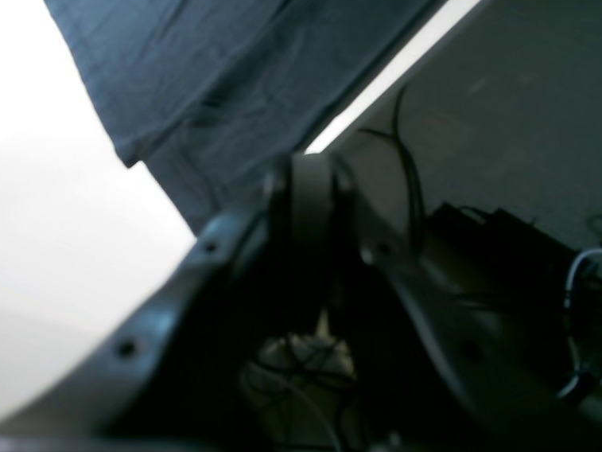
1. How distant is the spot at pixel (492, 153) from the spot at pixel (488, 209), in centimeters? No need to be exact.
15
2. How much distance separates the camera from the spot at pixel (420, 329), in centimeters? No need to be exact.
7
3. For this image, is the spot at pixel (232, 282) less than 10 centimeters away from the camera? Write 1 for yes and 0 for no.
1
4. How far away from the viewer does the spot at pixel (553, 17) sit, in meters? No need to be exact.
1.11
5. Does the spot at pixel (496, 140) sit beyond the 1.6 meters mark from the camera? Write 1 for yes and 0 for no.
0
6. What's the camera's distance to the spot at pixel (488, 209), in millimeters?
988
